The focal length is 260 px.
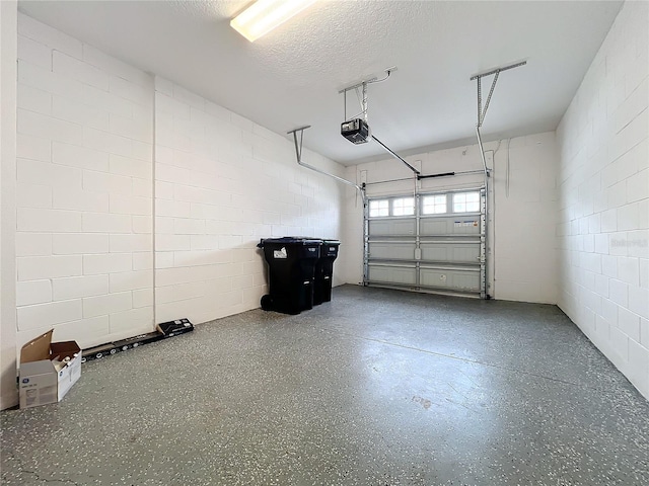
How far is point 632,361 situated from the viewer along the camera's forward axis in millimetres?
1802

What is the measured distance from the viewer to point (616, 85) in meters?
2.02

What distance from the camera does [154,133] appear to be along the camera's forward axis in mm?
2803

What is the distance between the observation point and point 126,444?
1264 mm

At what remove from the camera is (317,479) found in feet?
3.53

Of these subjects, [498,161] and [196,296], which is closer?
[196,296]

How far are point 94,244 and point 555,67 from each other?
480cm

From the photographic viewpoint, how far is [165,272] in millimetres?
2859

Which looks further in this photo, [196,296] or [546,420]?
[196,296]

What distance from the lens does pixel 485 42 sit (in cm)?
224

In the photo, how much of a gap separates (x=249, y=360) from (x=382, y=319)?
6.09 feet

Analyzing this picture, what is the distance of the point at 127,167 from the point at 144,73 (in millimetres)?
1073

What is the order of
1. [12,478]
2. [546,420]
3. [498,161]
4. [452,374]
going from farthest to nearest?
[498,161] > [452,374] > [546,420] > [12,478]

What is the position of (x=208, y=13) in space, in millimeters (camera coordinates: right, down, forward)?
(-907, -1794, 1992)

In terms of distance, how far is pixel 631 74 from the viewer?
180 centimetres

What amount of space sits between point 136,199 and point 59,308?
115cm

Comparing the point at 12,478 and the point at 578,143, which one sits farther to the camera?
the point at 578,143

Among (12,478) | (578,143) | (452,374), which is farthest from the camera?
(578,143)

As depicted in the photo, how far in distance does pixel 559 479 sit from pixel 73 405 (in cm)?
258

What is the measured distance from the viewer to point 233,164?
11.9ft

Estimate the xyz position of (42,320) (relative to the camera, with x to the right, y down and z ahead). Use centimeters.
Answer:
(-230, 63, 208)

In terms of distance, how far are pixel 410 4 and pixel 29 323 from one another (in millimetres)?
3827

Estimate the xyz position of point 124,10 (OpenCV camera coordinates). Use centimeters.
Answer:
(-155, -181, 198)
